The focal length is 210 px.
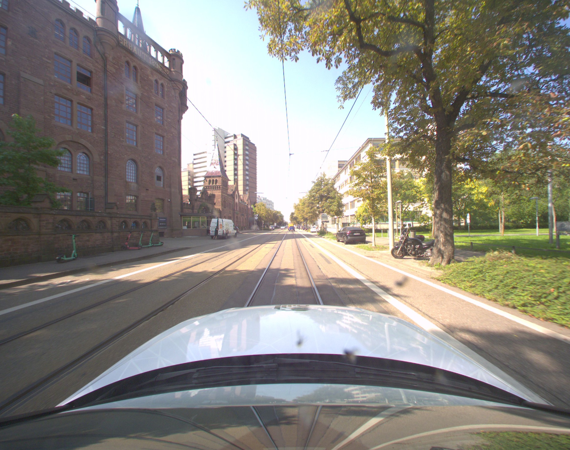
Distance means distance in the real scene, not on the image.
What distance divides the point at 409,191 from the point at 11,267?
113 feet

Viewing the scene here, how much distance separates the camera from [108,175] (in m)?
20.5

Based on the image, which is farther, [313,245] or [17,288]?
[313,245]

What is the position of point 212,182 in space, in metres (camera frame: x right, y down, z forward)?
(-17.24, -9.14, 48.09)

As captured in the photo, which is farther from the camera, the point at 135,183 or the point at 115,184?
the point at 135,183

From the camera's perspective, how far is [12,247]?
8012 mm

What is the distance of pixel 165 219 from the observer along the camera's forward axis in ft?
83.4

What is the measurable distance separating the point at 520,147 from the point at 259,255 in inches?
410

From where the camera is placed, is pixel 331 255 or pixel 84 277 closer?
pixel 84 277

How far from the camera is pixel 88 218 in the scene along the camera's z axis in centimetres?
1103

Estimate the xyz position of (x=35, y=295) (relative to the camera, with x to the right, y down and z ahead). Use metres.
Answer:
(-6.05, 1.70, 5.09)

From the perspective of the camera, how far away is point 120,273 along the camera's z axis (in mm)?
7370

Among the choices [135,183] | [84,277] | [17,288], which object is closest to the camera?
[17,288]

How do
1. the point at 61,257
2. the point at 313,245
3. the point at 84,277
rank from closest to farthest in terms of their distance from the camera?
the point at 84,277, the point at 61,257, the point at 313,245

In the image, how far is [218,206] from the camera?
45.0m

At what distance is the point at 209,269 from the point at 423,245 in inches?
338

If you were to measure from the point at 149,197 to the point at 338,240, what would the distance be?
21.2 meters

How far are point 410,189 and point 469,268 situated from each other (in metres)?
23.5

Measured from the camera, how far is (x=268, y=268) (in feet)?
26.0

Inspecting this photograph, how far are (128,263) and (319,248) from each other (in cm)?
1072

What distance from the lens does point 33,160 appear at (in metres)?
10.2

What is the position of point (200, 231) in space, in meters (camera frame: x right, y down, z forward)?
(-12.01, 1.11, 29.08)

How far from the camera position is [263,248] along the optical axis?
15.3m
